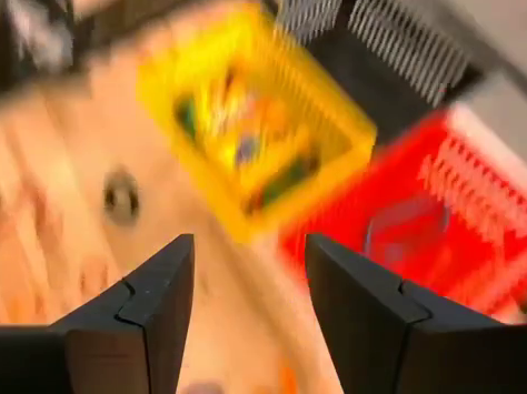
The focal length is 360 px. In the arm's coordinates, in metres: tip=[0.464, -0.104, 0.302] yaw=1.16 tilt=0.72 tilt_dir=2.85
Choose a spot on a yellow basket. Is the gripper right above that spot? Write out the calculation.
Yellow basket: at (242, 40)
Spot straight below the gripper: (263, 305)
Error right in the picture ≈ -0.009 m
Error up in the picture ≈ 0.203 m
Picture right, in the arm's axes = (cos(yaw), sin(yaw)) = (cos(1.16), sin(1.16)) = (0.399, 0.917)
Picture up, in the arm's axes = (-sin(yaw), cos(yaw)) = (-0.917, 0.399)
Move = error right × picture right + error up × picture up = -0.009 × (0.399, 0.917) + 0.203 × (-0.917, 0.399) = (-0.190, 0.073) m
Goal = tip + move = (0.464, -0.104) + (-0.190, 0.073) = (0.274, -0.031) m
Distance to move = √((-0.190)² + 0.073²) = 0.204 m
Lined up (within 0.02 m)? 0.204 ≥ 0.02, so no
